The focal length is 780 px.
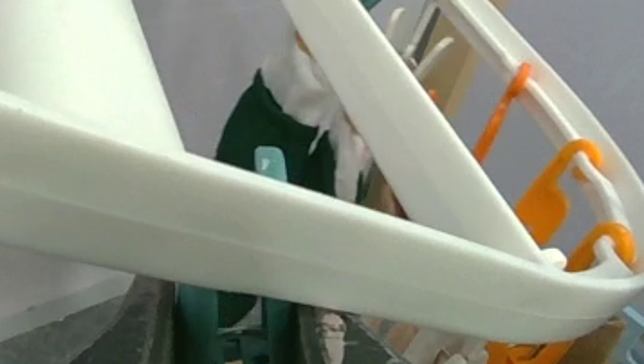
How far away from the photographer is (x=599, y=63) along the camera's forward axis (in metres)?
0.678

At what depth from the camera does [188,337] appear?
10.1 centimetres

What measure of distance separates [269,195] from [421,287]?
35 mm

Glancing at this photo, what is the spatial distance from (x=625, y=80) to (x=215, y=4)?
344 millimetres

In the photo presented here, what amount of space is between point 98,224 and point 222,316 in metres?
0.031

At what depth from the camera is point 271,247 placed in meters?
0.101

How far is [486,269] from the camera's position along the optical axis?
0.126 meters

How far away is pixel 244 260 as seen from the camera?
0.330 ft

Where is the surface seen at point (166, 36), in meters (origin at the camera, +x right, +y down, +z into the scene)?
(-0.114, -0.106, 0.562)

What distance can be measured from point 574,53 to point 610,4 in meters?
0.051

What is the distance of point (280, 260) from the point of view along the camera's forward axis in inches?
4.06

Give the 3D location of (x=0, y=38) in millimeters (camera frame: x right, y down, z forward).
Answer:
(-44, -19, 102)

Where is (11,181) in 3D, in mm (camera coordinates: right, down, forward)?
(-33, 0, 80)

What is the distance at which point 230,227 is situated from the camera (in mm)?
97

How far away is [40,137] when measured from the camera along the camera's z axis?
7.8 centimetres

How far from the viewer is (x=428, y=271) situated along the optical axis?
119mm
